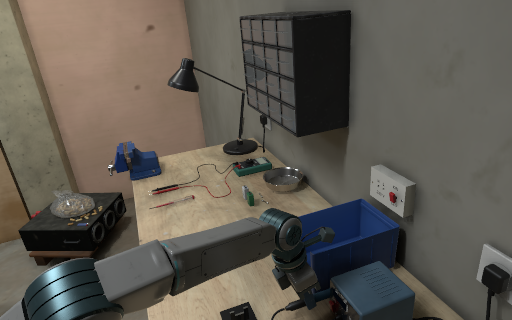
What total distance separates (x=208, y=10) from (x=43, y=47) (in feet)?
4.381

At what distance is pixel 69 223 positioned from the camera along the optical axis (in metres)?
2.340

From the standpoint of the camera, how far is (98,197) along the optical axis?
2.678m

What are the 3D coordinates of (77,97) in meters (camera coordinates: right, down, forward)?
(-1.399, -0.490, 2.782)

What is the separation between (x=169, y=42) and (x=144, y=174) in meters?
1.723

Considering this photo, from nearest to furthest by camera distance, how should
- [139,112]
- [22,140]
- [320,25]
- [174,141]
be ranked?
[320,25]
[22,140]
[139,112]
[174,141]

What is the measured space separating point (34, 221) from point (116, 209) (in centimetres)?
52.6

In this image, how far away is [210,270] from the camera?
54.8 centimetres

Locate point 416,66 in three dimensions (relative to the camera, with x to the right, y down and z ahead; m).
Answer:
(0.323, -0.188, 0.715)

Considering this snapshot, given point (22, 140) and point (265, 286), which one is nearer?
point (265, 286)

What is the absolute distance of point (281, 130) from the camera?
1.468m

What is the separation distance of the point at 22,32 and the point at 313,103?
2.414m

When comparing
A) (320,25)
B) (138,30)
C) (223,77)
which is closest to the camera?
(320,25)

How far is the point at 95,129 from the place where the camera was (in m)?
2.912

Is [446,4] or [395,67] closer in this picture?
[446,4]

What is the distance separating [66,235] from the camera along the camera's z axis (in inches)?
91.24

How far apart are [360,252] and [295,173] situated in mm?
571

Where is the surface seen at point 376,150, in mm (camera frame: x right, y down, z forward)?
(304, -24, 897)

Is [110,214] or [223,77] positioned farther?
[110,214]

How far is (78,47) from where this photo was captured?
2.666 m

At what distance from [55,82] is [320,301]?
267.5 cm

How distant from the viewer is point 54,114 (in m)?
2.768

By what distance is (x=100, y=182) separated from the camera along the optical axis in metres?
3.079
